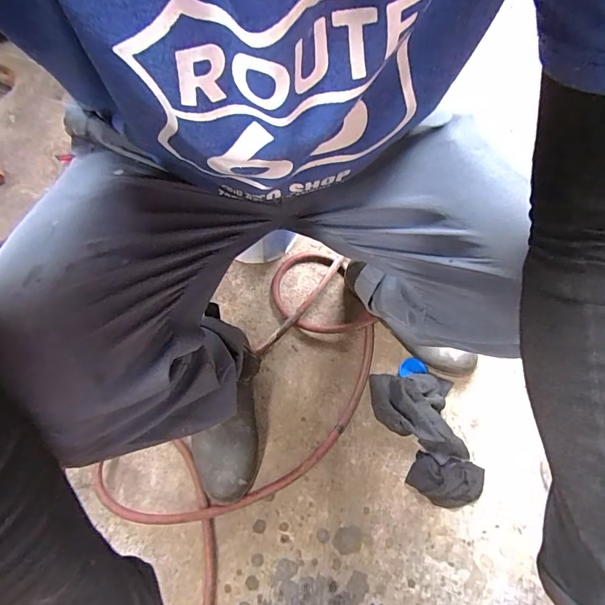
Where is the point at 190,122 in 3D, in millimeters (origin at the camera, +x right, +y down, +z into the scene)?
(-55, -87, 200)

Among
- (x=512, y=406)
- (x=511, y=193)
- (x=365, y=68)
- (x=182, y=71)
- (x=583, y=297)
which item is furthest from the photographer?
(x=512, y=406)

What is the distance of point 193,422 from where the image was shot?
1.382 feet

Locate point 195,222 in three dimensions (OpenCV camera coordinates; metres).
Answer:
(-0.094, -0.071, 0.362)

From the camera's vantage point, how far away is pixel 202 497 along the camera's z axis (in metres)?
0.605

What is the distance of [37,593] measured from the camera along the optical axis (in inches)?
7.96

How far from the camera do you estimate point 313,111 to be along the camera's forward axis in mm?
210

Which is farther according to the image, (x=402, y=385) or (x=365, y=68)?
(x=402, y=385)

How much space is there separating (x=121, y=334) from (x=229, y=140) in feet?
0.471

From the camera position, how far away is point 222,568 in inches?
23.00

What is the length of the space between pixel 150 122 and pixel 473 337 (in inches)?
10.73

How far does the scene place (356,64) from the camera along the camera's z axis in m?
0.191

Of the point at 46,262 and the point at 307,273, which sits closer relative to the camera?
the point at 46,262

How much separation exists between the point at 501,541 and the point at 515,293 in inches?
19.35

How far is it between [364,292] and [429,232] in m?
0.227

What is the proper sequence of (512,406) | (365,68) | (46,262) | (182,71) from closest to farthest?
(182,71), (365,68), (46,262), (512,406)

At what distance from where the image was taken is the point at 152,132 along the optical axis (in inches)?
9.03

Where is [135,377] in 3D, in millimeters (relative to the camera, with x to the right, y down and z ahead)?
(-111, 50, 274)

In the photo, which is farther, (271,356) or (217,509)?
(271,356)

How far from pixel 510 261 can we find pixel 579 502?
15.3 centimetres

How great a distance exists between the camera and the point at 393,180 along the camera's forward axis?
358 mm

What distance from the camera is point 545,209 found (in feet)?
0.773

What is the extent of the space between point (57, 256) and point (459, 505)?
0.620 meters
